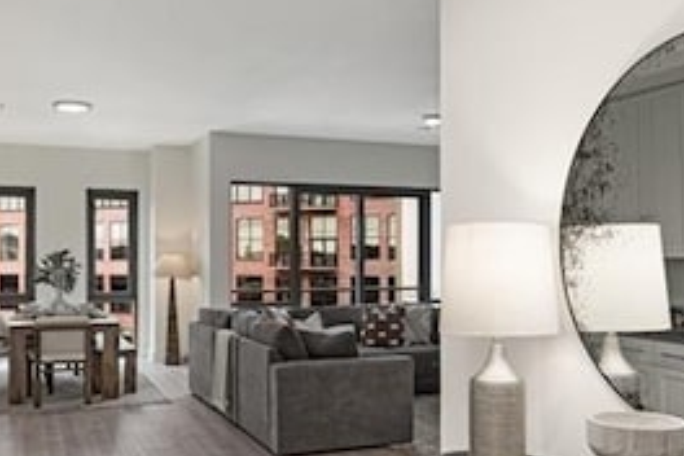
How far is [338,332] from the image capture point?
5548mm

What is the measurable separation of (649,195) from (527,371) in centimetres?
70

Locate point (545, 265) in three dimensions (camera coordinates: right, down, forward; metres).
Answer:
(0.53, 0.10, 2.12)

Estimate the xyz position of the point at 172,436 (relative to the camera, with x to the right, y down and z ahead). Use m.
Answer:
(-1.22, 1.50, 5.70)

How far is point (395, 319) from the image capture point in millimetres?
7701

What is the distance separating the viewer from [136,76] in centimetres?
627

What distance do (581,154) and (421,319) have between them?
5.74m

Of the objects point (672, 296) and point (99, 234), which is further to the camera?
point (99, 234)

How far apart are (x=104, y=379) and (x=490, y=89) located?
17.9 ft

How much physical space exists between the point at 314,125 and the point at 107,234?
344 cm

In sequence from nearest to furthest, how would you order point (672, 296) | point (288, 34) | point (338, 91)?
point (672, 296) → point (288, 34) → point (338, 91)

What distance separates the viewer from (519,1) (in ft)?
8.14

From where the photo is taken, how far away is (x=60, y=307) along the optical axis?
7583 millimetres

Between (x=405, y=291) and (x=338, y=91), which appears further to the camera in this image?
(x=405, y=291)

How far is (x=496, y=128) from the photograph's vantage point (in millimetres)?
2579

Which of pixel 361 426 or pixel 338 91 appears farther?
pixel 338 91

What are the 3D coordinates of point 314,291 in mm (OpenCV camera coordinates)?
(-330, 764, 9566)

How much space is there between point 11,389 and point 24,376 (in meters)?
0.15

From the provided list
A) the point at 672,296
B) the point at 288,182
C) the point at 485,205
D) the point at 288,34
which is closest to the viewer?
the point at 672,296

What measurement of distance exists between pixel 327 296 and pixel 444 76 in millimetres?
6886

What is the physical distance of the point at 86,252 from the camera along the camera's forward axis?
1006 cm

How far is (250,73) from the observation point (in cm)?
619

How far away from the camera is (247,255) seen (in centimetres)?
933
